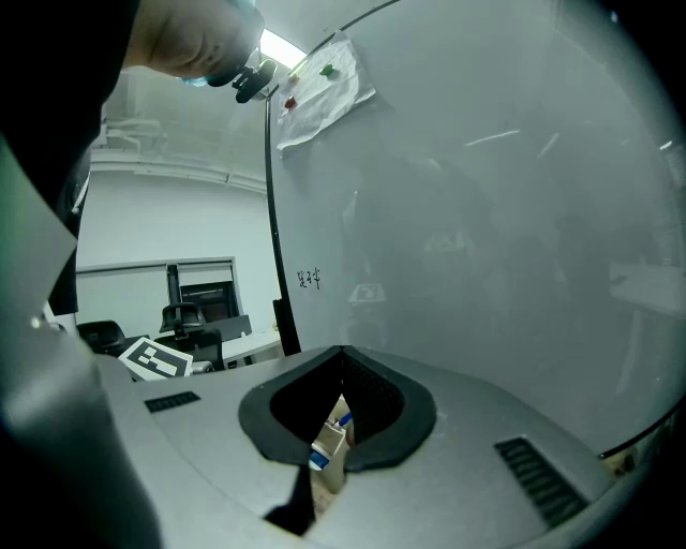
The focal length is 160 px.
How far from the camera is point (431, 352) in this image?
13.7 cm

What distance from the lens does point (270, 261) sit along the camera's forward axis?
2229mm

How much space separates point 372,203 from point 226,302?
2278 mm

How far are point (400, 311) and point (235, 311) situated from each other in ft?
7.511

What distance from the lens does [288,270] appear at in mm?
256

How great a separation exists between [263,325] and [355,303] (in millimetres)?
2166

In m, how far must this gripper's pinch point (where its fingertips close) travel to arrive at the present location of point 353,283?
0.089

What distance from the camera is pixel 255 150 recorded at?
78.68 inches

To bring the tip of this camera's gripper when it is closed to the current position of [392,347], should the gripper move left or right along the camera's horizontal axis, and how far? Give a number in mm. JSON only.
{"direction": "right", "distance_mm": 58}

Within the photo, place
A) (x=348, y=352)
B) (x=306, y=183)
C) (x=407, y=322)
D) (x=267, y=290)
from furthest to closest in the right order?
(x=267, y=290) > (x=306, y=183) > (x=407, y=322) > (x=348, y=352)

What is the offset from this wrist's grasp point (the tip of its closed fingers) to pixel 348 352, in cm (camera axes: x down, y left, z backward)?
(0.2, -1.0, 0.4)

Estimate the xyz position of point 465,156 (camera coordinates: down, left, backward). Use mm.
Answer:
(-101, -106, -105)

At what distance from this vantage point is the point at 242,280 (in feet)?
6.212

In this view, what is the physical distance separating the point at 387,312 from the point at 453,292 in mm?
68

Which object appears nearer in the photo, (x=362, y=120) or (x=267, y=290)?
(x=362, y=120)

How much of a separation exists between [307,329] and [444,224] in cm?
22.9

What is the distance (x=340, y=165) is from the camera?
0.597ft

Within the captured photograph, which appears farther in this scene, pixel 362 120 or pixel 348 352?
pixel 362 120

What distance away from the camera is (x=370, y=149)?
15.7 cm

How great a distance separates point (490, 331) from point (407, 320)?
76 mm

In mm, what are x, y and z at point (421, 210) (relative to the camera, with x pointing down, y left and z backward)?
(-55, -70, -135)

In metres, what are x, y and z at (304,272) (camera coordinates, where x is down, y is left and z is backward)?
(0.003, 0.059, -0.234)

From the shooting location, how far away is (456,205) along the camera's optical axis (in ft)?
0.384

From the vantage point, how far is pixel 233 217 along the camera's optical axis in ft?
6.292

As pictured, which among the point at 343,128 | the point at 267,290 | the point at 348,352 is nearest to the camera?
the point at 348,352

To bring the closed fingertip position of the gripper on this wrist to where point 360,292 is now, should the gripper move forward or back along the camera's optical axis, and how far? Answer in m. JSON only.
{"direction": "forward", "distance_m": 0.074}

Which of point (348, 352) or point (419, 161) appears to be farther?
point (419, 161)
